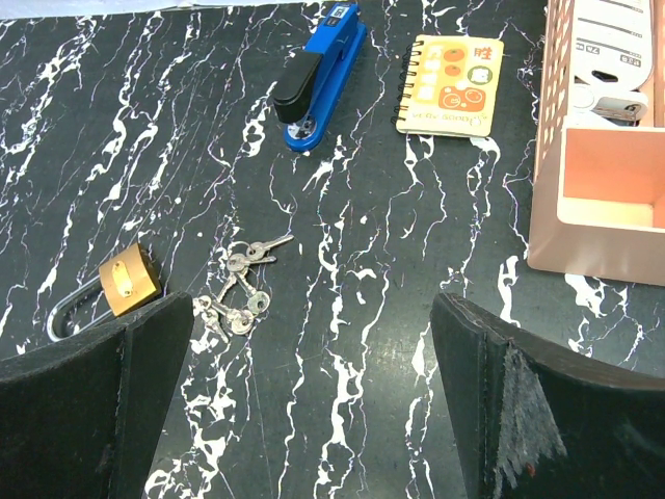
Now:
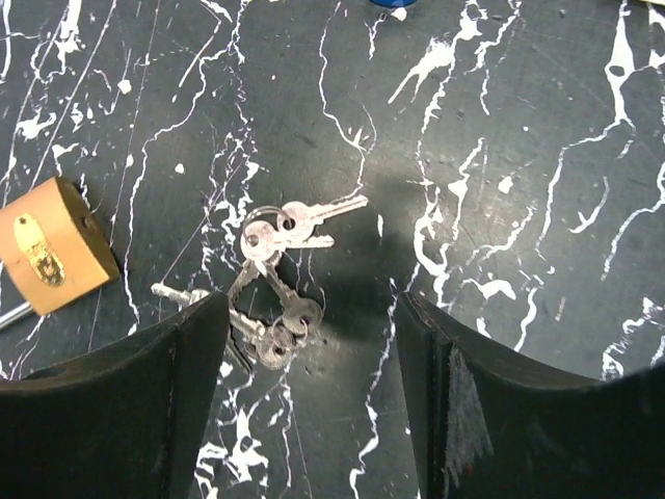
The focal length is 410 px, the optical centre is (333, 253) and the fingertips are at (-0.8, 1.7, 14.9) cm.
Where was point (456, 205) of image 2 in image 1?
[339, 233]
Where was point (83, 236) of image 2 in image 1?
[146, 269]
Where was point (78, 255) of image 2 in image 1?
[142, 279]
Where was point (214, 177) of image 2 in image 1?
[216, 236]
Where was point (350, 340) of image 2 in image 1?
[285, 314]
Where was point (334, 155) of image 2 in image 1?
[276, 218]
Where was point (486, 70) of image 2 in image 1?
[348, 170]
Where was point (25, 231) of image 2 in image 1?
[117, 269]
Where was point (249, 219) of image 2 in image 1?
[233, 253]
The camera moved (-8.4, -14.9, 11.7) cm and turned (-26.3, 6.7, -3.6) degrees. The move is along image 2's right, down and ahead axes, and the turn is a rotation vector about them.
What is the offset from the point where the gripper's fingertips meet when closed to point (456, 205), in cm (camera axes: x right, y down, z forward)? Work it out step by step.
Match in image 1: (339, 233)
Lens distortion: small
Without the rotation = (339, 233) rotated by (26.3, -6.7, 3.6) degrees = (295, 23)
Shift in y = 23 - 205 = -182 px
Pixels from centre = 23 - 253 = -230 px
Depth = (focal length * move down - pixels from centre * move ahead) / shift = (410 * (-14.9) - (-230) * 11.7) / (-182) = (-6109 - (-2691)) / (-182) = -3418 / (-182) = 18.8 cm
Right of the camera = (x - centre x) * depth / focal length = (456 - 333) * 18.8 / 410 = 5.6 cm
Down from the camera = (y - centre y) * depth / focal length = (205 - 253) * 18.8 / 410 = -2.2 cm
From the fingertips = (right, down, depth) - fingertips = (5.6, -2.2, 18.8) - (-0.8, 1.7, 14.9) = (6.4, -3.9, 3.9) cm
Would the fingertips close on that exact spot? no
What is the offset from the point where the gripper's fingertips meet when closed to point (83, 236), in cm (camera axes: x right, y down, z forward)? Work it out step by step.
Match in image 1: (146, 269)
Lens distortion: small
Without the rotation = (146, 269) rotated by (26.3, -6.7, 3.6) degrees = (66, 47)
Shift in y = 47 - 236 = -189 px
Pixels from centre = 47 - 253 = -206 px
Depth = (focal length * move down - pixels from centre * move ahead) / shift = (410 * (-14.9) - (-206) * 11.7) / (-189) = (-6109 - (-2410.2)) / (-189) = -3698.8 / (-189) = 19.6 cm
Right of the camera = (x - centre x) * depth / focal length = (83 - 333) * 19.6 / 410 = -12.0 cm
Down from the camera = (y - centre y) * depth / focal length = (236 - 253) * 19.6 / 410 = -0.8 cm
From the fingertips = (right, down, depth) - fingertips = (-12.0, -0.8, 19.6) - (-0.8, 1.7, 14.9) = (-11.2, -2.5, 4.7) cm
Would the fingertips close on that exact spot? no
